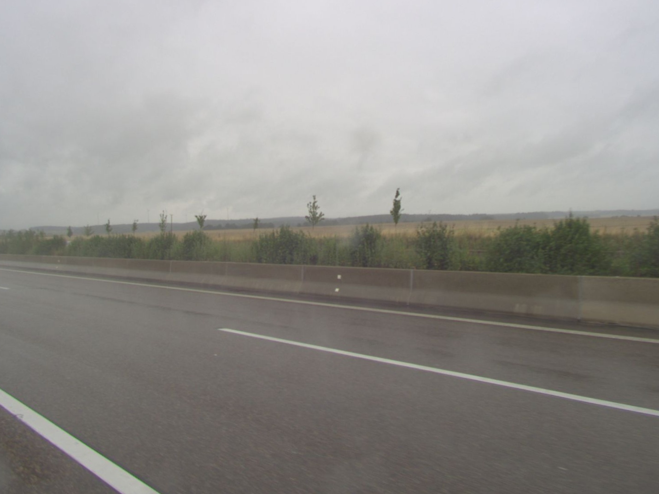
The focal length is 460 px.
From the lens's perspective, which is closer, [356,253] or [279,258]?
[356,253]

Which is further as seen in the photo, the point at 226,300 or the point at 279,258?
the point at 279,258

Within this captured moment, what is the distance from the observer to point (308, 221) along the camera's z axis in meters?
45.8

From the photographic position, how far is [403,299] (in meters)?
11.0

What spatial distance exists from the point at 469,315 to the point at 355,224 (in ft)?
13.7

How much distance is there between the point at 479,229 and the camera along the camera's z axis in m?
32.9

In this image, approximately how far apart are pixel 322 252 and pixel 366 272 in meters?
2.98

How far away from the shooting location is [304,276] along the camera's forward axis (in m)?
13.1

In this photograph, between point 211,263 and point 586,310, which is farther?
point 211,263

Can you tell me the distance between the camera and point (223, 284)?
15349 millimetres

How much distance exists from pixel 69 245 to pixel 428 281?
929 inches

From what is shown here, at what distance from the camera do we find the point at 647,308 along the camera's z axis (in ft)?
27.1

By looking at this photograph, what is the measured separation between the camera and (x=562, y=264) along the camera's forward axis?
953 centimetres

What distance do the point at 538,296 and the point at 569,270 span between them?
2.49 ft

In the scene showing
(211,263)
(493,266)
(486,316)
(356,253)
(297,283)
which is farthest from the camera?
(211,263)

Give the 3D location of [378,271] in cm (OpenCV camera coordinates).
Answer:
(120, 60, 1156)

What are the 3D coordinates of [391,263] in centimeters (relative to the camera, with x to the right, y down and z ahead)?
(160, 42, 1202)

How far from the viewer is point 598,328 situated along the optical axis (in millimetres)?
8569

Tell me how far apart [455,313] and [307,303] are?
3.48 m

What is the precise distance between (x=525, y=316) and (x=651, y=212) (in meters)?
3.00

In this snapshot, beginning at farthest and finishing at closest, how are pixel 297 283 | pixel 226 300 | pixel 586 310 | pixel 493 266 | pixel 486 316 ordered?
pixel 297 283 → pixel 226 300 → pixel 493 266 → pixel 486 316 → pixel 586 310

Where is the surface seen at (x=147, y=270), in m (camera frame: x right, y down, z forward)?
(-7.56, 0.95, 18.68)

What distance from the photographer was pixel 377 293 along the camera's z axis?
11.5 meters
